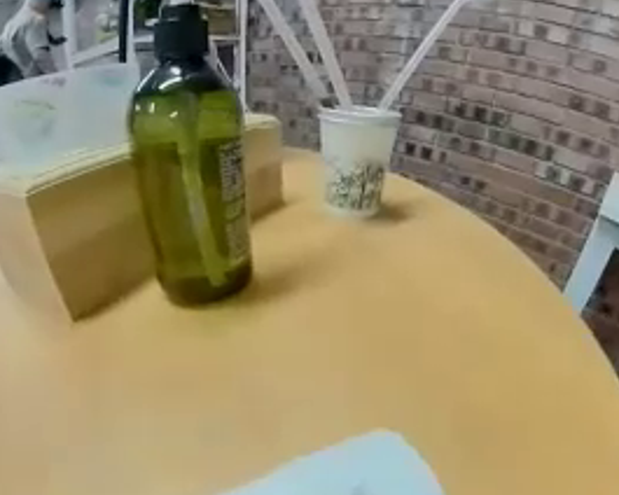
> Looking at this photo, is pixel (255, 472) farther from the camera than pixel (426, 75)?
Options: No | Yes
No
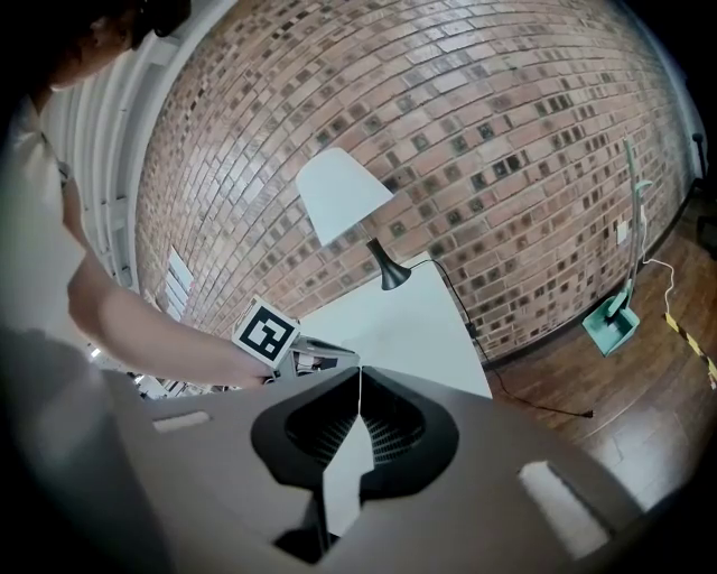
> Looking at this photo, is pixel (288, 321) farther from the camera than pixel (422, 157)?
Options: No | Yes
No
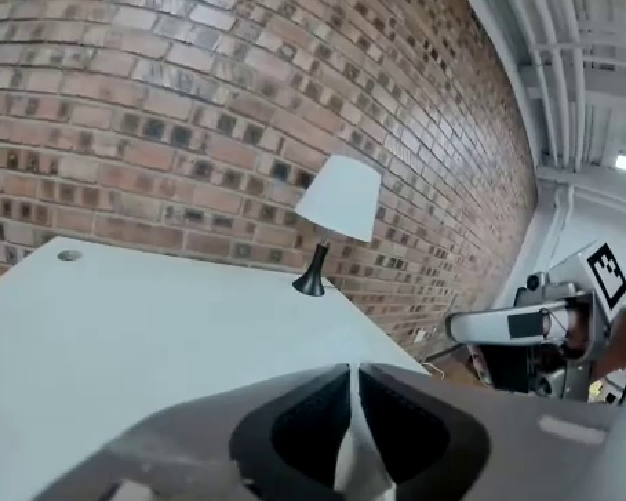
> Looking at this photo, is pixel (538, 319) farther from the camera than pixel (498, 249)?
Options: Yes | No
No
